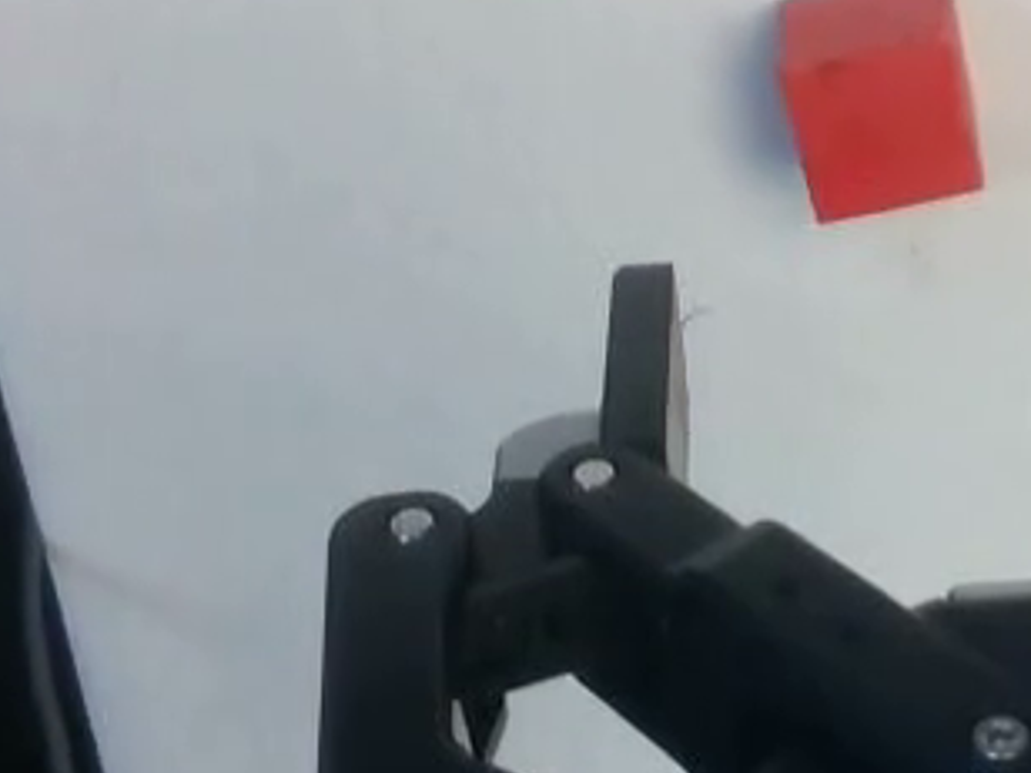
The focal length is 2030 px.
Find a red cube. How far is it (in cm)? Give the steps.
Location: (882, 88)
Endpoints: (784, 114), (967, 75)
Size in pixels = √((967 - 784)² + (114 - 75)²) = 187 px
Actual size ≈ 5.1 cm
Distance = focal length · actual size / size in pixels = 2030 · 5.1 / 187 = 55.4 cm
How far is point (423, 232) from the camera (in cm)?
64.9
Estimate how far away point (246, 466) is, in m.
0.71
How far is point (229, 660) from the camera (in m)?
0.77
